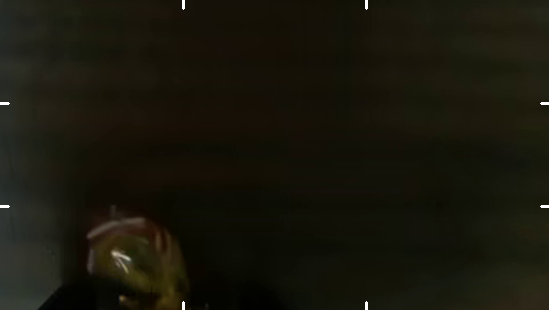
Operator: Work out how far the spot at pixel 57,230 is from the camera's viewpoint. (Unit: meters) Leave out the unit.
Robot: 0.083
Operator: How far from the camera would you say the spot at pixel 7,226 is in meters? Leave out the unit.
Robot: 0.081
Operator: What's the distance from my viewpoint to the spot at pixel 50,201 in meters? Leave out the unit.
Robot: 0.080
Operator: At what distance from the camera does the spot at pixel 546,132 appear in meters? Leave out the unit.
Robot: 0.089
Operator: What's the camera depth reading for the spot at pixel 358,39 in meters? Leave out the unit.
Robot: 0.076
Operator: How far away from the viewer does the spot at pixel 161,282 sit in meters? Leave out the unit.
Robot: 0.079
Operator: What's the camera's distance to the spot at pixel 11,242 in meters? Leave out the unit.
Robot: 0.083
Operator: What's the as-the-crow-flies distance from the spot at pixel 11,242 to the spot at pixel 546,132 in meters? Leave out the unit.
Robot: 0.079
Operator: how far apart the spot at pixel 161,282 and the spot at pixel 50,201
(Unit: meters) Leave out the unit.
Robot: 0.020
